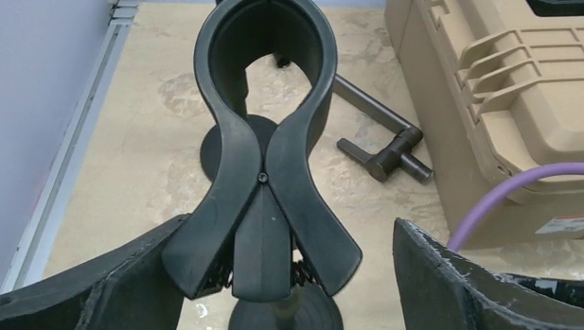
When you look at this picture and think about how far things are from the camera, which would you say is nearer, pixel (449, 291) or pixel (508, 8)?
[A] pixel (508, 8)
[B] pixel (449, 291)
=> B
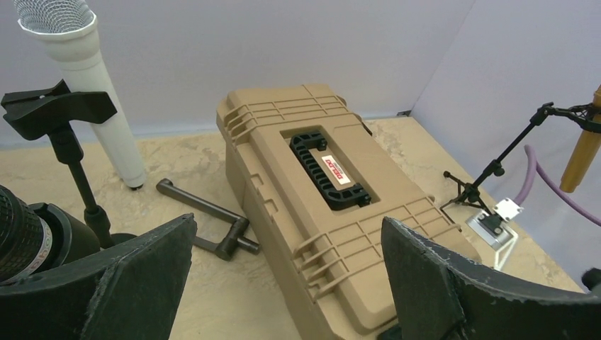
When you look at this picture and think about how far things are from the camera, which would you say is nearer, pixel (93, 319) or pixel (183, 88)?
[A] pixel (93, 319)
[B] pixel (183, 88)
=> A
